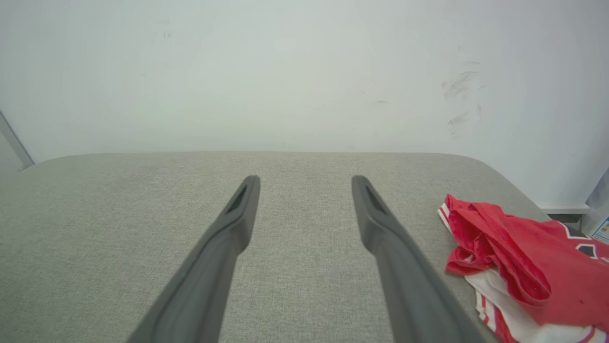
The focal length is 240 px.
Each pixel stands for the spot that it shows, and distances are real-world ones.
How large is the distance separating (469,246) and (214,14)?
66.8 cm

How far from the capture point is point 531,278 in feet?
0.61

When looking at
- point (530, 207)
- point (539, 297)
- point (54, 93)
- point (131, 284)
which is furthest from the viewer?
point (54, 93)

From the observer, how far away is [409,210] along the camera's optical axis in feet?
1.09

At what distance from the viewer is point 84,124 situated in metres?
0.73

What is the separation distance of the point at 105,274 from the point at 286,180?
26.9cm

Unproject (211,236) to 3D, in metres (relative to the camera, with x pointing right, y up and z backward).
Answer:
(-0.030, -0.022, -0.075)

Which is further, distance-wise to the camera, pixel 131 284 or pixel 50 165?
pixel 50 165

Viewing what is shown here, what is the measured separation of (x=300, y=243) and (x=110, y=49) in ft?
2.40

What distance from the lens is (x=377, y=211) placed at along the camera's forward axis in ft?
0.28

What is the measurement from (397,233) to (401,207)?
0.29 m

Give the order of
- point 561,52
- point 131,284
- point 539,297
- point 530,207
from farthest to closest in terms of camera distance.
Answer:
point 561,52, point 530,207, point 131,284, point 539,297

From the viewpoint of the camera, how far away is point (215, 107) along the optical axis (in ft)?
2.15

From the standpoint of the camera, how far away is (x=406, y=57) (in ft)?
1.83

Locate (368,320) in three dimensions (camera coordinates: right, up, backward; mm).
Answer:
(61, -142, -214)

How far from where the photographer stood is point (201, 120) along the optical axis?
2.224 feet

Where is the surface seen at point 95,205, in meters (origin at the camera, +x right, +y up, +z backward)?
(-0.340, -0.060, -0.368)

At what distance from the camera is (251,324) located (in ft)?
0.70

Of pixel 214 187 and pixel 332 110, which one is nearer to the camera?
pixel 214 187

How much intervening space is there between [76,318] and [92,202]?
0.22m

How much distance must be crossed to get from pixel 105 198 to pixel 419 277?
48.6 cm

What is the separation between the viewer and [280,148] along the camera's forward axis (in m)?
0.70

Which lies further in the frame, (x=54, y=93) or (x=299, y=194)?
(x=54, y=93)
